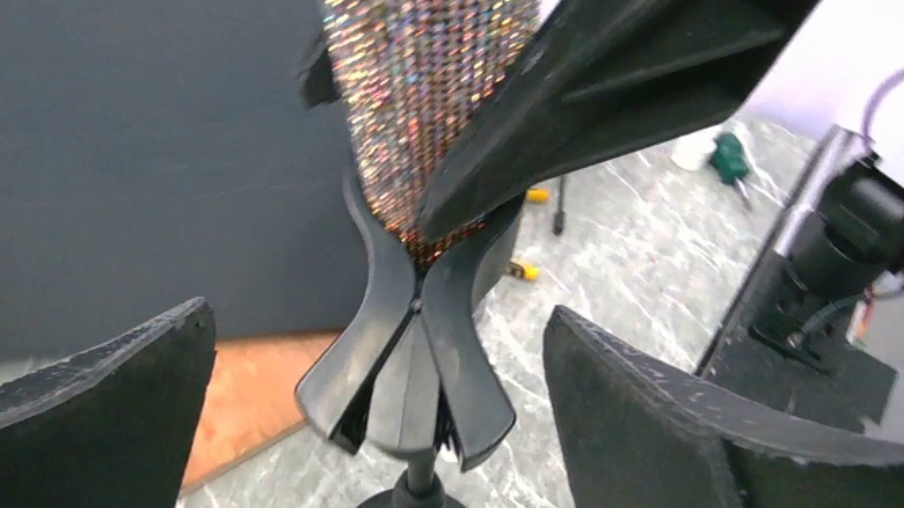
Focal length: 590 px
Operator: In the frame, are the gripper jaws left or right of the wooden board at (250,417)?
Robot: right
Operator: Quick check: if the gripper pushes 6cm straight ahead, do the fingertips go beyond the wooden board at (250,417)? (Y/N)
Robot: N
